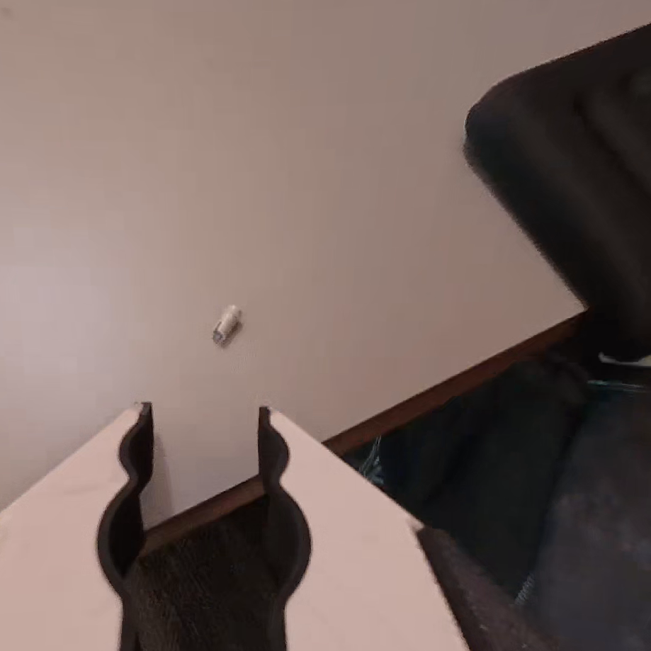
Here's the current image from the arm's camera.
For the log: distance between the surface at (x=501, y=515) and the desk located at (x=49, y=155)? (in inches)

about 8.8 in

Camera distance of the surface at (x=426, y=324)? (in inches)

about 7.6 in

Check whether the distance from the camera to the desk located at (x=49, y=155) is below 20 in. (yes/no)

yes

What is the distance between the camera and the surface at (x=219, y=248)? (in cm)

about 19.1 cm

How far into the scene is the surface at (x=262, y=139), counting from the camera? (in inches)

about 8.6 in

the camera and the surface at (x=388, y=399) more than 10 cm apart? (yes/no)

yes

